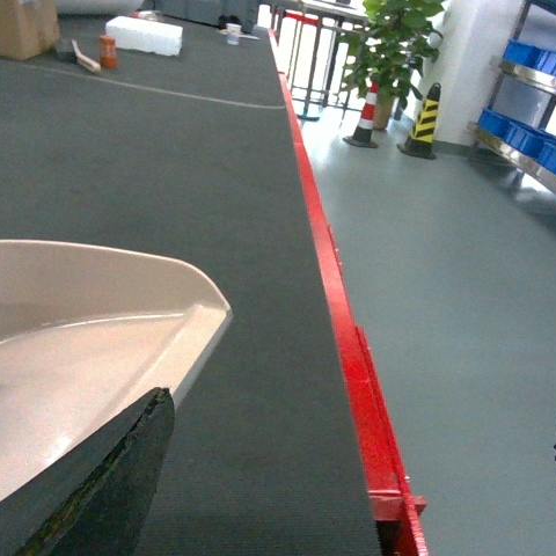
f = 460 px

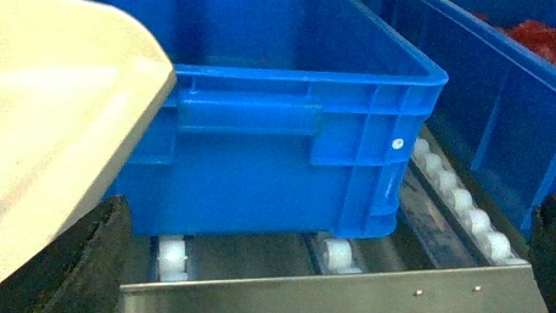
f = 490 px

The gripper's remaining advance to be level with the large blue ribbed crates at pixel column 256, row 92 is 23 centimeters.
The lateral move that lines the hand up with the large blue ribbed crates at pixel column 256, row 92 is 3 centimeters left.
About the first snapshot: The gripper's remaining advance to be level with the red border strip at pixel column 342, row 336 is 36 centimeters.
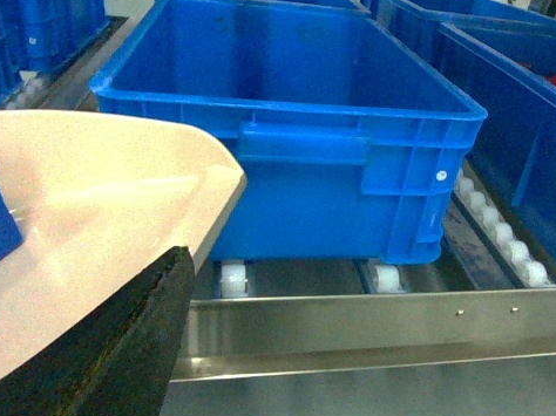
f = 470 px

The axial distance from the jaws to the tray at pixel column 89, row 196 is 15 centimeters.
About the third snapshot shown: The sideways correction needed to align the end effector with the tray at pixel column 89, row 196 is 15 centimeters left.
